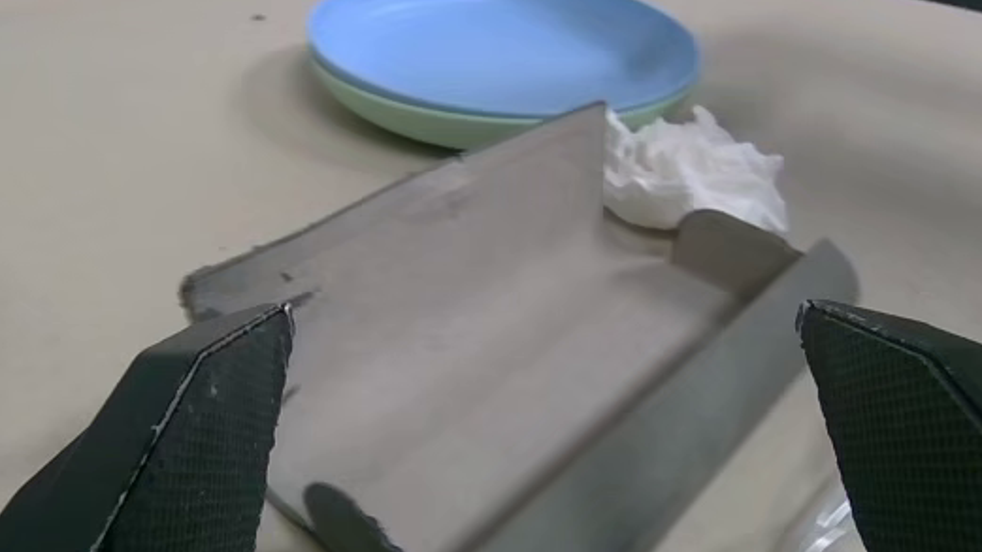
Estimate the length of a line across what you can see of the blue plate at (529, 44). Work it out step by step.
Physical span ≈ 19.4 cm
Endpoints: (309, 33), (698, 53)
Span in pixels = √((698 − 309)² + (53 − 33)²) = 390 px
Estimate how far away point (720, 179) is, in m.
0.268
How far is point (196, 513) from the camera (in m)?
0.070
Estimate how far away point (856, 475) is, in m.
0.087
